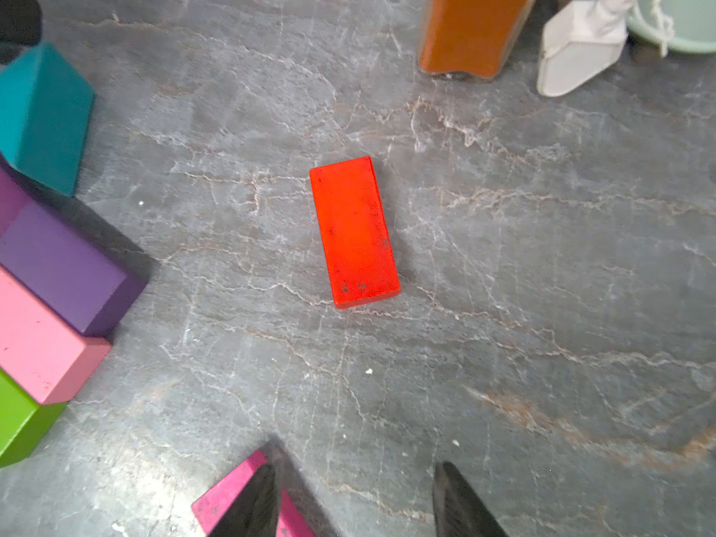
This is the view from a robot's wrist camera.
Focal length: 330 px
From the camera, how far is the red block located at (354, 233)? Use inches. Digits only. 5.7
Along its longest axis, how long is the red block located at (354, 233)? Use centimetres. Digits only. 6.1
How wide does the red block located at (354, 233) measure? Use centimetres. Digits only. 2.9
